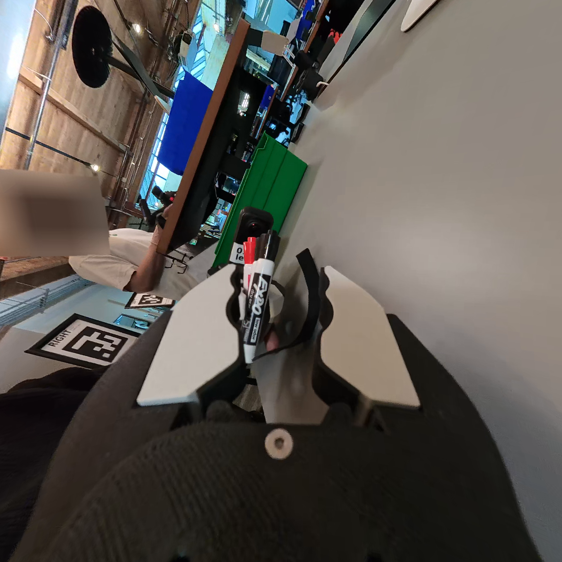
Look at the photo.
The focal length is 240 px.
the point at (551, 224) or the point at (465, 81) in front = The point at (551, 224).
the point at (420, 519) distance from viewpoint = 41 mm.
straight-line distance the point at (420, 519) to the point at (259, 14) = 6689 mm.
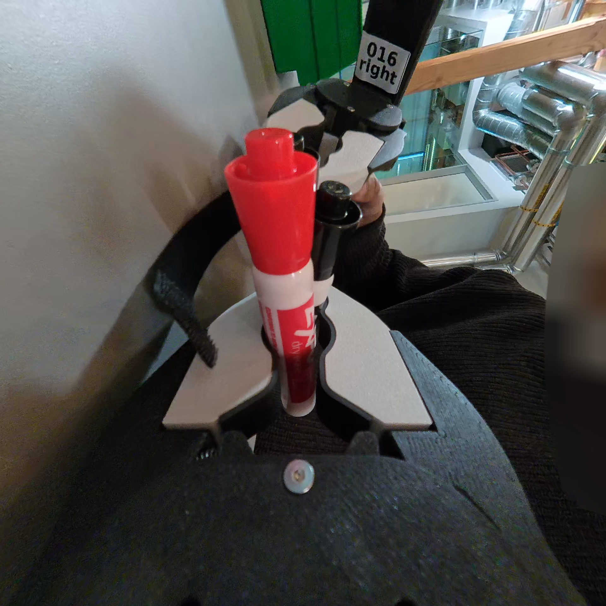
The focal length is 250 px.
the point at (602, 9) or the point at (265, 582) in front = The point at (265, 582).
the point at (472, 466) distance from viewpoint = 55 mm.
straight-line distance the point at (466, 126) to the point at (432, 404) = 4894 mm.
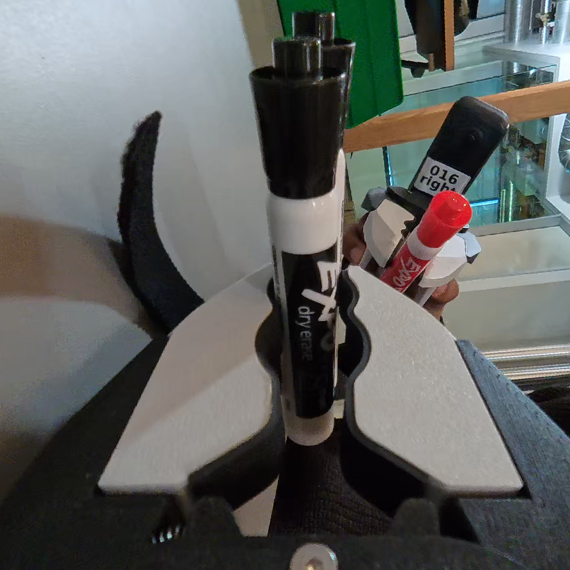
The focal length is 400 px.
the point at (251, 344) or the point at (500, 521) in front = The point at (500, 521).
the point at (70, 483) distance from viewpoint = 66 mm.
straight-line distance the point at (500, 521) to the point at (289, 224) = 67 mm.
